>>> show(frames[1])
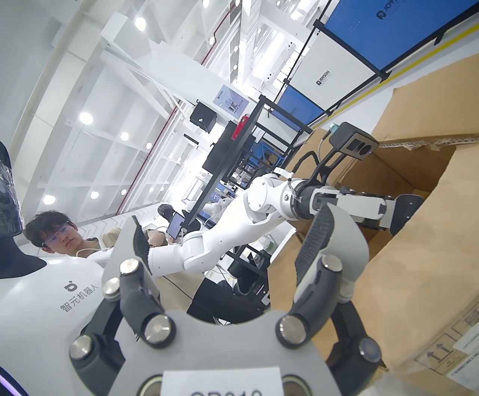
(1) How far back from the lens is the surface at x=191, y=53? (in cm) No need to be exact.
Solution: 451 cm
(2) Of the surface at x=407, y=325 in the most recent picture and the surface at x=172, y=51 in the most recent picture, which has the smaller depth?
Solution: the surface at x=407, y=325 in the most recent picture
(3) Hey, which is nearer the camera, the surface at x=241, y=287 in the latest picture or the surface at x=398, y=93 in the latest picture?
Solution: the surface at x=398, y=93 in the latest picture
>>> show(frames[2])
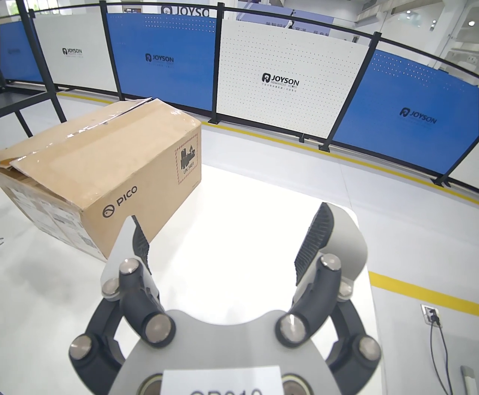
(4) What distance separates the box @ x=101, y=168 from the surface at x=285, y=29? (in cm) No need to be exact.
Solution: 226 cm
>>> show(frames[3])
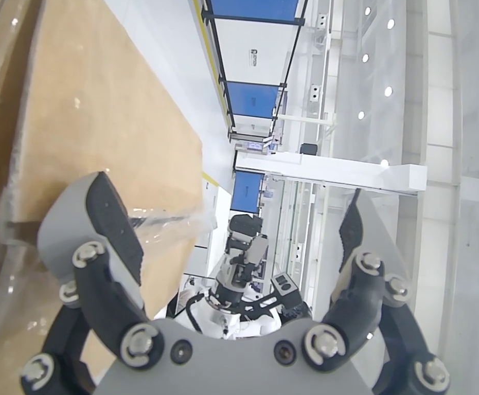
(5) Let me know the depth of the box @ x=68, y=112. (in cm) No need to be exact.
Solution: 10 cm
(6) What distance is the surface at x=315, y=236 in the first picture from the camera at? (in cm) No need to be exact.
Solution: 9 cm
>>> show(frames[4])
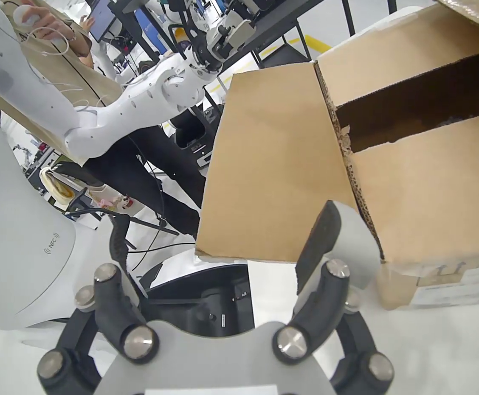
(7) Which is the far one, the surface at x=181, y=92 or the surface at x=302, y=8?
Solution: the surface at x=302, y=8
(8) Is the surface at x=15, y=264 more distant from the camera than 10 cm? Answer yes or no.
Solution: yes
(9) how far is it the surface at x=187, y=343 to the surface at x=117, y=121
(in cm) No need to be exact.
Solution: 55 cm
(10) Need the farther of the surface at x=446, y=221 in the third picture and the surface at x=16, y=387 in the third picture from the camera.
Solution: the surface at x=446, y=221 in the third picture
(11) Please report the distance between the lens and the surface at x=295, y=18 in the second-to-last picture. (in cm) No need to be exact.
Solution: 255 cm
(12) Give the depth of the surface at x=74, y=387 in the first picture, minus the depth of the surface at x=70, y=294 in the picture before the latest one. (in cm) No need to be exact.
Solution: 17 cm
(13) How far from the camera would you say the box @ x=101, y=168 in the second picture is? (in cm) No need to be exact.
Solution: 24 cm
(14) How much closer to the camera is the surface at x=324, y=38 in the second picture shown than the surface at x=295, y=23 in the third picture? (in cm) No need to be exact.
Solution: 101 cm
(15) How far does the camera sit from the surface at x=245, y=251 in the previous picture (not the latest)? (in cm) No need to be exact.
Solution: 42 cm
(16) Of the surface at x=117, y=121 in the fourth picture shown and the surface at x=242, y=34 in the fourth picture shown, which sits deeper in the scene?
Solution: the surface at x=117, y=121 in the fourth picture shown
